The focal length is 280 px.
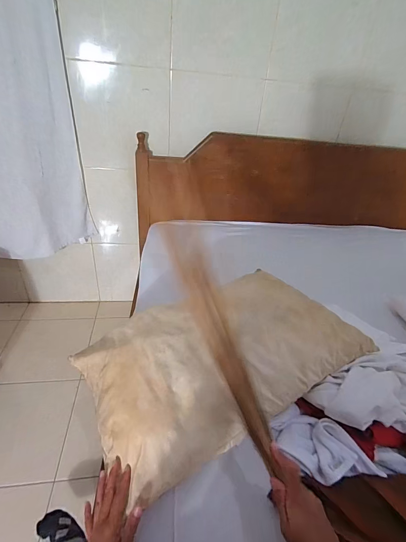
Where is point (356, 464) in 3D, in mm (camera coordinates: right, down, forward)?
(289, 364, 536)

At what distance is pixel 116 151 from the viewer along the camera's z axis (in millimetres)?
1367

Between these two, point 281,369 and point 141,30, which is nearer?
point 281,369

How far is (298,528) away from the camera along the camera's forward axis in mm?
362

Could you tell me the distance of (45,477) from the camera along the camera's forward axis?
1020mm

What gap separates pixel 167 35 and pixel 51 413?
5.234 feet

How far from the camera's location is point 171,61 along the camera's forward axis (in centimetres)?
116.0

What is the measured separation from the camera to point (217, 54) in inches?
46.65

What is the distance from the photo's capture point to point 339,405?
0.576 metres

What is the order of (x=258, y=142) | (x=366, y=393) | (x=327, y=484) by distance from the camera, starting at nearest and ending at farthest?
(x=327, y=484), (x=366, y=393), (x=258, y=142)

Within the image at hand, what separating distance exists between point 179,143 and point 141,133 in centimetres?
20.1

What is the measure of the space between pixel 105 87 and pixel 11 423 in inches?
57.02

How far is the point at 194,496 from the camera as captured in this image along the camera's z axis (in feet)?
1.727

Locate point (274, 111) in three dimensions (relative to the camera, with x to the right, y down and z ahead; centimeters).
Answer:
(36.0, -80.9, 144.3)

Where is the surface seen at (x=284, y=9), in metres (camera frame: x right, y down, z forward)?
(0.347, -1.118, 1.218)

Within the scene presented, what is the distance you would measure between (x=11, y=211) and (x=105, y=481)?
1298mm

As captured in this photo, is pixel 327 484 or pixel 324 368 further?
pixel 324 368

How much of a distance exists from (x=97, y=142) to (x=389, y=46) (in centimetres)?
134.6

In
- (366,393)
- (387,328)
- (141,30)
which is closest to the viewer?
(366,393)

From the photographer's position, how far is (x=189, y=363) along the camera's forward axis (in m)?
0.576

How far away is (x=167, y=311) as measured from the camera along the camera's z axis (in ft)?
2.280

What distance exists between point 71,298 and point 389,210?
1.790m

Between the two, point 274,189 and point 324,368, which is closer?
point 324,368
